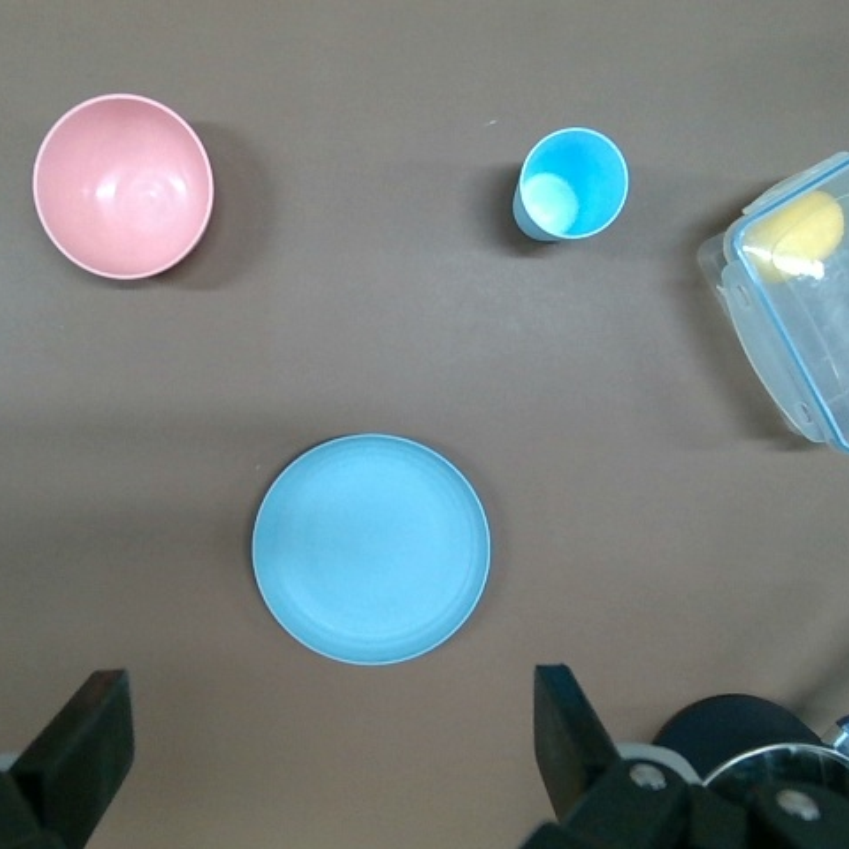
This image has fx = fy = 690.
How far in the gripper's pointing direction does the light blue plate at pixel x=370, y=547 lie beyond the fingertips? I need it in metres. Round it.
0.41 m
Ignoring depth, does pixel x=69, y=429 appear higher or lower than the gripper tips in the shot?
higher
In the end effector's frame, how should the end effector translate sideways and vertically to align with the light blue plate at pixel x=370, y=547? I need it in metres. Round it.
0.01 m to the right, then 0.09 m down
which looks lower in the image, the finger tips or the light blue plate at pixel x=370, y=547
the finger tips
